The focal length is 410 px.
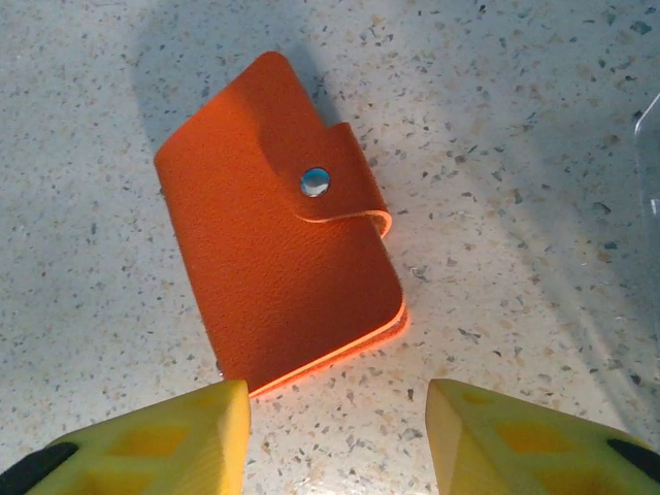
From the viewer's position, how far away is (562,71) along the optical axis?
0.391 feet

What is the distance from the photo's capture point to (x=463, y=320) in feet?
0.401

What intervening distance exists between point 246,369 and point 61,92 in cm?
19.0

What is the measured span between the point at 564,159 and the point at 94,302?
19.8 cm

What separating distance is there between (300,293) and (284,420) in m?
0.050

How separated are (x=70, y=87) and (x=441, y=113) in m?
0.197

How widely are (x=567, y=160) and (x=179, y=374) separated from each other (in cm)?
15.8

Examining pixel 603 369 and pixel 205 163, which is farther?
pixel 205 163

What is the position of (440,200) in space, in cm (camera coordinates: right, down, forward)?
(3.5, -1.6, 12.9)

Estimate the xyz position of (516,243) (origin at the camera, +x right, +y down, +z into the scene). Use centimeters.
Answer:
(5.5, -0.2, 11.9)

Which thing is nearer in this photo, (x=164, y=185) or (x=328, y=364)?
(x=328, y=364)

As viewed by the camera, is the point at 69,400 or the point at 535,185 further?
the point at 69,400

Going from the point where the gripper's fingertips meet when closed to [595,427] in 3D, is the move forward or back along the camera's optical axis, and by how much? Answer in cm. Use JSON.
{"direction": "back", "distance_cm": 2.6}

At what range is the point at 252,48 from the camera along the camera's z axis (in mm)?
166

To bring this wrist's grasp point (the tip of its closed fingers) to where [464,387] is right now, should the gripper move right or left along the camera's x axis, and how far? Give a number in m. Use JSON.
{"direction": "right", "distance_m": 0.027}

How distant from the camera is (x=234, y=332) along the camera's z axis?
13.5 centimetres

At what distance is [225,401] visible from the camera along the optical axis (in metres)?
0.079

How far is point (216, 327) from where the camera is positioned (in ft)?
0.457

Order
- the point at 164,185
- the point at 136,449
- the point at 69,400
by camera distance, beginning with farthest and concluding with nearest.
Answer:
the point at 69,400, the point at 164,185, the point at 136,449

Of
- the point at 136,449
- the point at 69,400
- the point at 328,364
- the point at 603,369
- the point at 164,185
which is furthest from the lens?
the point at 69,400

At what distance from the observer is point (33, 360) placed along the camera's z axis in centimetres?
20.0

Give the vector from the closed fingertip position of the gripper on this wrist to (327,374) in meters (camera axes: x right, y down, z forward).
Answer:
(-0.003, 0.007, 0.045)

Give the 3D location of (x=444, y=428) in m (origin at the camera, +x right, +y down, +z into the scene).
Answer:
(0.023, 0.035, 0.080)

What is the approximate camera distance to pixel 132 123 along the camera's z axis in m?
0.190

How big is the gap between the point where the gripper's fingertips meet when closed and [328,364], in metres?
0.042

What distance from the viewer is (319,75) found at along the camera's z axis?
152 mm

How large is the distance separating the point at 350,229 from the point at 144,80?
0.138 metres
